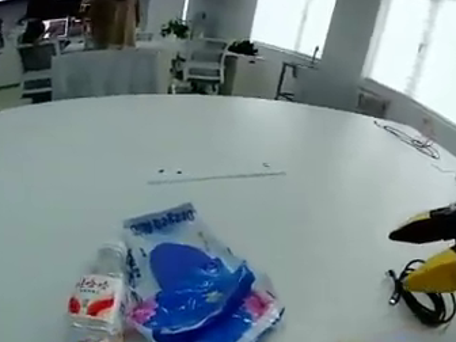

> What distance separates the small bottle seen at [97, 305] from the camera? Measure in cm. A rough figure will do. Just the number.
21
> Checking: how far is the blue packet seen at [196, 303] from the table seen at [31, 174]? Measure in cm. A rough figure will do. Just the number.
42
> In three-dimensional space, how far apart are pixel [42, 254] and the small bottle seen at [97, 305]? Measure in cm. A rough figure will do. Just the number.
16
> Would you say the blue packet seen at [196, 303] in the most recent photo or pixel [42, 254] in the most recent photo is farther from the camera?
pixel [42, 254] in the most recent photo
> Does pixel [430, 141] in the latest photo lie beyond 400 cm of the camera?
nope
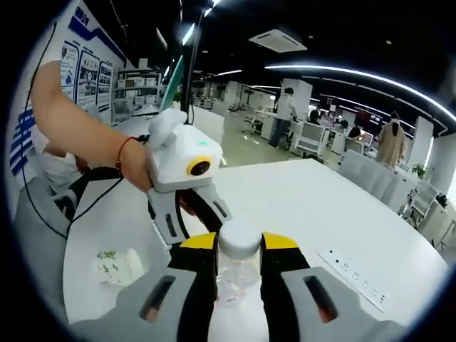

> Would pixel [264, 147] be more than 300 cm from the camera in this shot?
yep
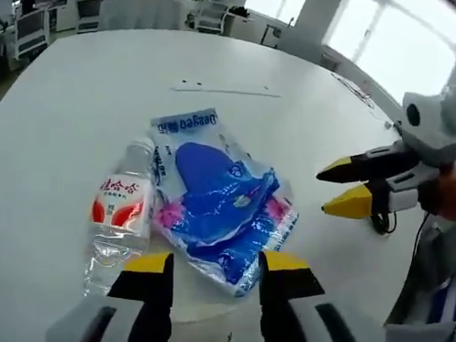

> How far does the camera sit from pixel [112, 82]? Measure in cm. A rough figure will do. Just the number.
31
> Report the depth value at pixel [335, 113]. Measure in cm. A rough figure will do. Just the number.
59
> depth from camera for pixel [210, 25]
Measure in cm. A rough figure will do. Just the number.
246
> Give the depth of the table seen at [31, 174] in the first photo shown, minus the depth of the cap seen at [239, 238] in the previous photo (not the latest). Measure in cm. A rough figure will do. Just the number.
36
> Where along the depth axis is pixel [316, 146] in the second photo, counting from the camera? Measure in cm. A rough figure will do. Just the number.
249
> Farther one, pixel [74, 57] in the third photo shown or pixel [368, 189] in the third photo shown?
pixel [74, 57] in the third photo shown
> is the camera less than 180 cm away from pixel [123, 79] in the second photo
nope
